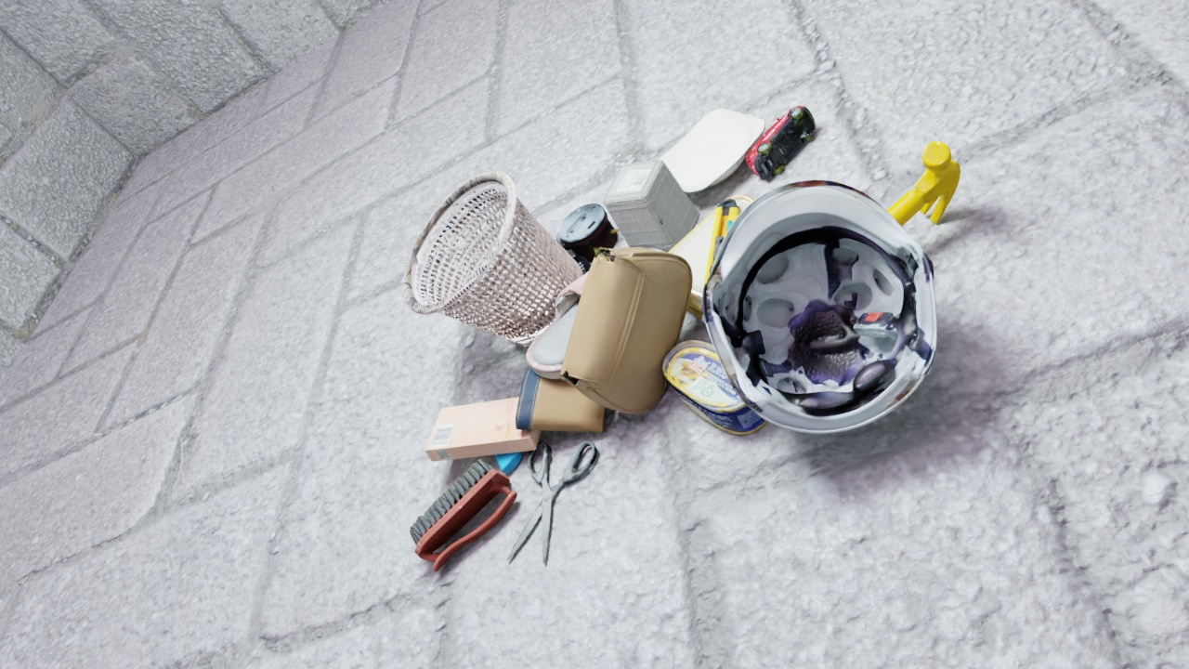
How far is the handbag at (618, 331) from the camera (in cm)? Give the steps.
Edges: (651, 249), (606, 409)
True size parallel to the image plane ~ 20.4 cm
Apparent size = sqrt((651 - 606)**2 + (409 - 249)**2) = 166 px
Focal length ~ 850 px
Distance = focal length * true size / apparent size = 850 * 20.4 / 166 = 104.5 cm
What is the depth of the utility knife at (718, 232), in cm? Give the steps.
Edges: (739, 207), (706, 280)
True size parallel to the image plane ~ 10.2 cm
Apparent size = sqrt((739 - 706)**2 + (280 - 207)**2) = 80 px
Distance = focal length * true size / apparent size = 850 * 10.2 / 80 = 108.4 cm
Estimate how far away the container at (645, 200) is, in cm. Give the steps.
Edges: (619, 168), (675, 245)
True size parallel to the image plane ~ 13.8 cm
Apparent size = sqrt((675 - 619)**2 + (245 - 168)**2) = 95 px
Distance = focal length * true size / apparent size = 850 * 13.8 / 95 = 123.5 cm
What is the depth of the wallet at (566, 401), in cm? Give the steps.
Edges: (516, 411), (606, 411)
True size parallel to the image plane ~ 11.5 cm
Apparent size = 606 - 516 = 90 px
Distance = focal length * true size / apparent size = 850 * 11.5 / 90 = 108.6 cm
